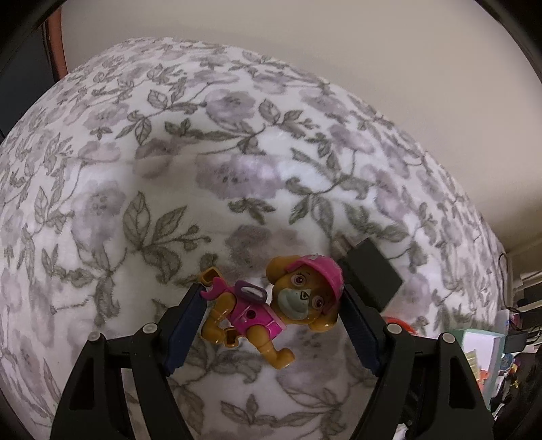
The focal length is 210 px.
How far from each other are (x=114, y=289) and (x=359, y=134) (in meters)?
0.323

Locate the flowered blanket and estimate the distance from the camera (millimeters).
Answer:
[169,169], 159 millimeters

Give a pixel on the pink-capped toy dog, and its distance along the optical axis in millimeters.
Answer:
(271, 308), 98 millimeters

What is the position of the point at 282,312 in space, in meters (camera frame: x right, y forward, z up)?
(0.006, 0.096, -0.039)

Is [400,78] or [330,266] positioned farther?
[400,78]

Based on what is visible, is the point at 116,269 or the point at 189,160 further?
the point at 189,160

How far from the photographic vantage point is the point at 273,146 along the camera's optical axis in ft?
0.653

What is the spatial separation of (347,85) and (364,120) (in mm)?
99

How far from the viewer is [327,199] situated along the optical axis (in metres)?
0.188

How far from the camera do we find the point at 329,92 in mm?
272

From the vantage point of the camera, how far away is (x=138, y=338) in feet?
0.199

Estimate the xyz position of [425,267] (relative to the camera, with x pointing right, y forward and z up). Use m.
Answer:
(0.181, 0.191, -0.041)

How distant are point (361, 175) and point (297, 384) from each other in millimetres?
215

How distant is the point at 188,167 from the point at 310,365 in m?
0.190

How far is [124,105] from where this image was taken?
0.184 metres

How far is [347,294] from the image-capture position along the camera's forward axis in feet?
0.317

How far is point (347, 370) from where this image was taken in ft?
0.452

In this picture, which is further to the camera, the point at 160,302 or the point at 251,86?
the point at 251,86

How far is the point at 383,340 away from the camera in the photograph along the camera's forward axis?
0.207 feet
